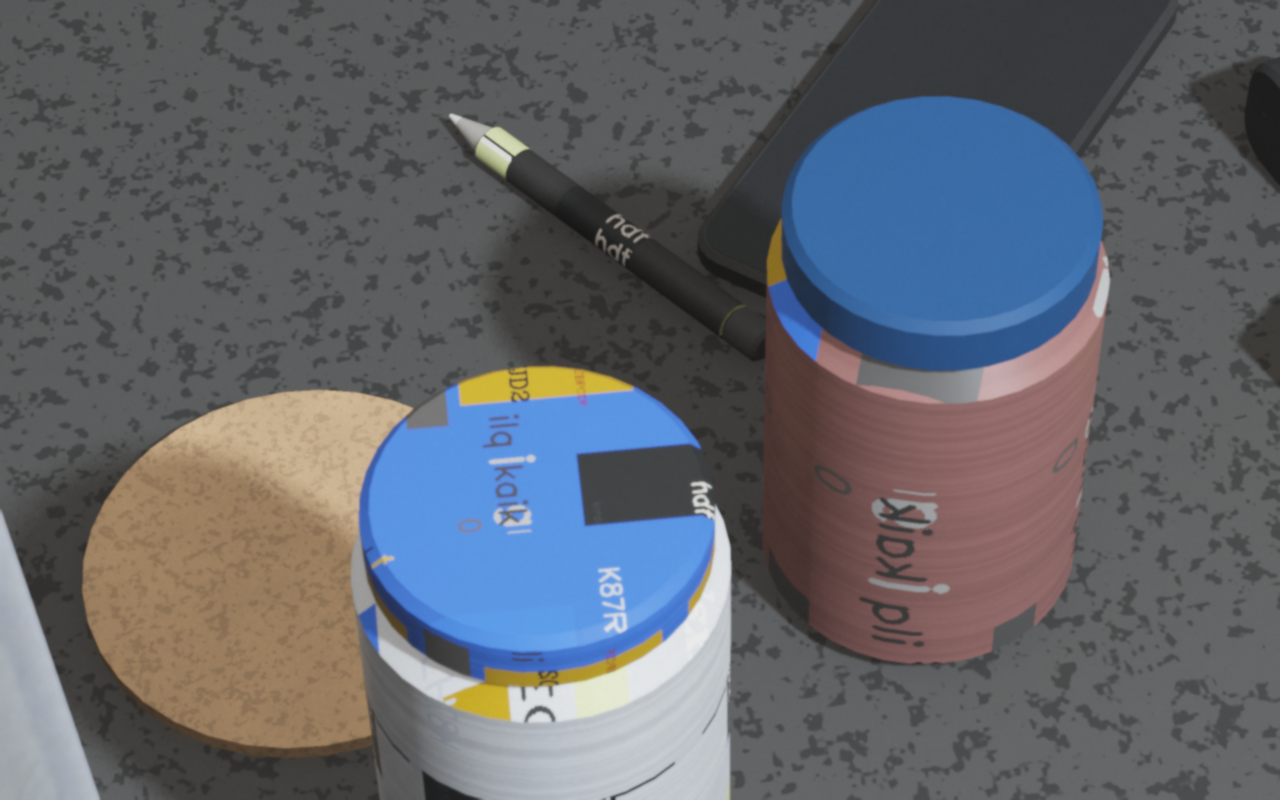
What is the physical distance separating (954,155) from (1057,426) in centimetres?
6.0

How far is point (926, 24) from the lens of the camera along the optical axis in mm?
910

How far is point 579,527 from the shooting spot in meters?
0.635

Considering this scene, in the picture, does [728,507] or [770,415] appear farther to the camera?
[728,507]

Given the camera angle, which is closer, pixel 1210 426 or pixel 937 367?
pixel 937 367

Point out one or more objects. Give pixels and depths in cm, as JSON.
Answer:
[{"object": "jar", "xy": [930, 377], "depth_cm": 71.7}]

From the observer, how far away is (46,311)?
0.865 meters

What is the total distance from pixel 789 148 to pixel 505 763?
27.8 cm

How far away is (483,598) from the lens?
625 millimetres

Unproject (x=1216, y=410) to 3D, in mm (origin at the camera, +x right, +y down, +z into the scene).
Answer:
(135, 2, 840)

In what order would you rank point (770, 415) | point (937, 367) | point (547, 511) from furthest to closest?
point (770, 415)
point (937, 367)
point (547, 511)

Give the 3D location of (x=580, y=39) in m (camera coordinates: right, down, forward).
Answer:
(-0.015, -0.093, 0.920)

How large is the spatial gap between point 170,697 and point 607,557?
0.624 ft

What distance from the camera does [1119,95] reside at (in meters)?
0.898

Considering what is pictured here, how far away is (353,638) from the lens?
79.8cm

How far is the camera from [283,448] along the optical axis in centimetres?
83.2

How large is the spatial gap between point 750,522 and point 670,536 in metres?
0.190

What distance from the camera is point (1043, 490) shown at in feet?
2.473
